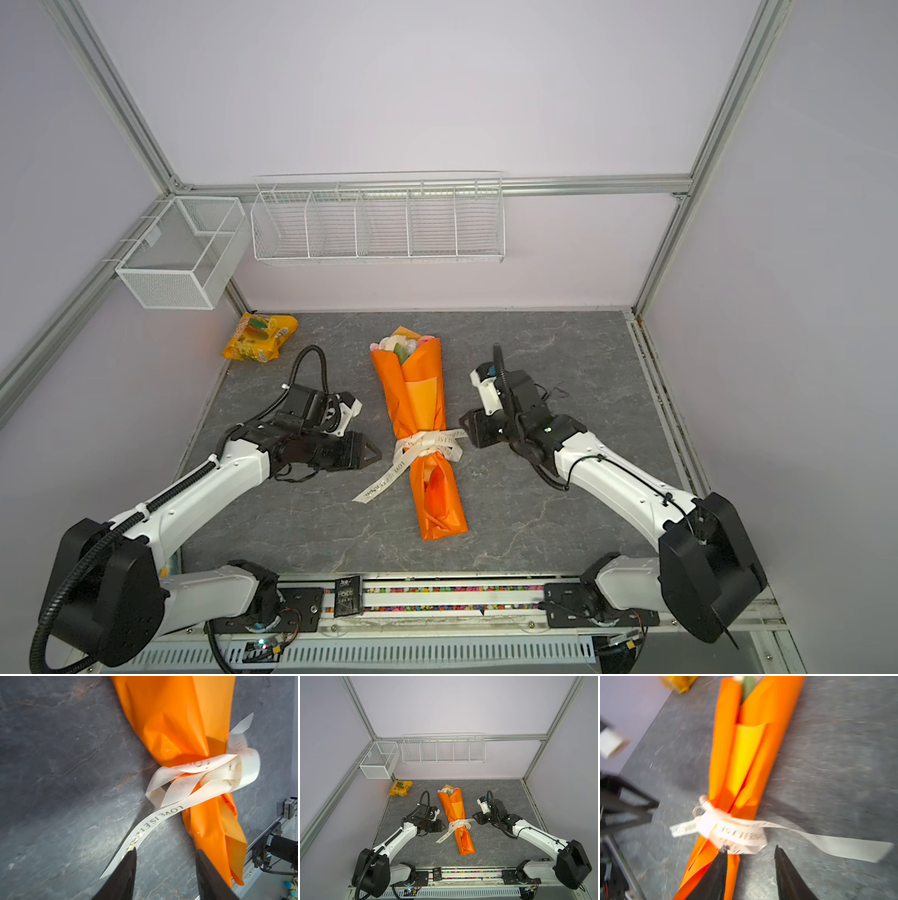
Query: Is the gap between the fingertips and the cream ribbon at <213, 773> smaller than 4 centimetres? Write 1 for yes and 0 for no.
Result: 0
